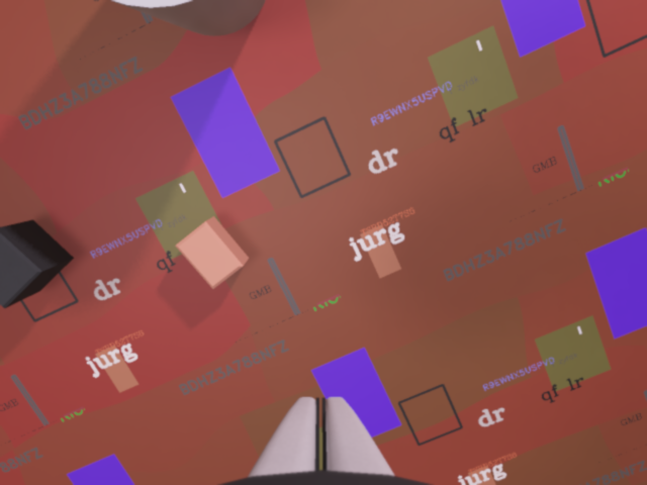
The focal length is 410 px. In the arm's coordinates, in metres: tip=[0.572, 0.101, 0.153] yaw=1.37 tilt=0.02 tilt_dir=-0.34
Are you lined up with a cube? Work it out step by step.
Cube: pixel (27, 261)
Going straight down, the gripper lands at: (320, 296)
Error right in the picture ≈ -0.135 m
Error up in the picture ≈ 0.029 m
Picture right, in the arm's axes = (cos(yaw), sin(yaw)) = (cos(1.37), sin(1.37)) = (0.199, 0.980)
Picture up, in the arm's axes = (-sin(yaw), cos(yaw)) = (-0.980, 0.199)
Move = error right · picture right + error up · picture up = -0.135 · (0.199, 0.980) + 0.029 · (-0.980, 0.199) = (-0.055, -0.127) m
New position = tip + move = (0.572, 0.101) + (-0.055, -0.127) = (0.517, -0.026) m
Distance to move = √((-0.055)² + (-0.127)²) = 0.138 m
Lined up (within 0.02 m)? 0.138 ≥ 0.02, so no
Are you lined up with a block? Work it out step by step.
Block: pixel (212, 252)
Going straight down, the gripper lands at: (320, 296)
Error right in the picture ≈ -0.052 m
Error up in the picture ≈ 0.030 m
Picture right, in the arm's axes = (cos(yaw), sin(yaw)) = (cos(1.37), sin(1.37)) = (0.199, 0.980)
Picture up, in the arm's axes = (-sin(yaw), cos(yaw)) = (-0.980, 0.199)
Move = error right · picture right + error up · picture up = -0.052 · (0.199, 0.980) + 0.030 · (-0.980, 0.199) = (-0.040, -0.045) m
New position = tip + move = (0.572, 0.101) + (-0.040, -0.045) = (0.532, 0.056) m
Distance to move = √((-0.040)² + (-0.045)²) = 0.060 m
Lined up (within 0.02 m)? 0.060 ≥ 0.02, so no
